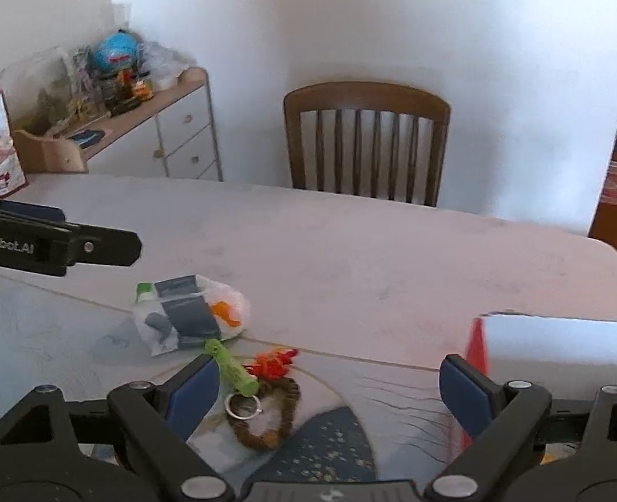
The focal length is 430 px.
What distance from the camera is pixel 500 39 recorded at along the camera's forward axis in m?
0.990

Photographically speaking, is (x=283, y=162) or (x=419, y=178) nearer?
(x=419, y=178)

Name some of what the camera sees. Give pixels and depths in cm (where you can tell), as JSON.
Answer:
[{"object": "clear plastic bag", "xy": [189, 316]}, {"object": "green tube", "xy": [232, 367], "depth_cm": 36.5}, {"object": "brown bead bracelet", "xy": [269, 413]}, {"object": "sideboard", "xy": [146, 129], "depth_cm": 102.4}, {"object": "orange-red tassel", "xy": [275, 363], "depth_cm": 38.1}]

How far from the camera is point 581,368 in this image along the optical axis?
11.39 inches

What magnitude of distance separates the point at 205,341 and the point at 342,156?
0.915m

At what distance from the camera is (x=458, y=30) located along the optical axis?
101.2cm

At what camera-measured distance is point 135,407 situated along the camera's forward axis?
0.260 feet

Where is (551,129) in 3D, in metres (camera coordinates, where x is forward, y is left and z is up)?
(1.091, -0.717, 0.366)

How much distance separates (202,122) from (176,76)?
17.6 centimetres

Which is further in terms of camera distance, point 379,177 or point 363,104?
point 379,177

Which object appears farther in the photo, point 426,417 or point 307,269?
point 307,269

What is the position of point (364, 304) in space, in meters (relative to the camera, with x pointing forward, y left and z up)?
(0.458, -0.060, -0.057)

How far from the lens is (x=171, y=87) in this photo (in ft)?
3.987

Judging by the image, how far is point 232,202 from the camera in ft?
2.143

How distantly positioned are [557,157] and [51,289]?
51.90 inches

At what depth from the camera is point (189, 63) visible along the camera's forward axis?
1.274m

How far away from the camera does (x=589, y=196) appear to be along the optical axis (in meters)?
1.164

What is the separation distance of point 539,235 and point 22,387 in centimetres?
68.1
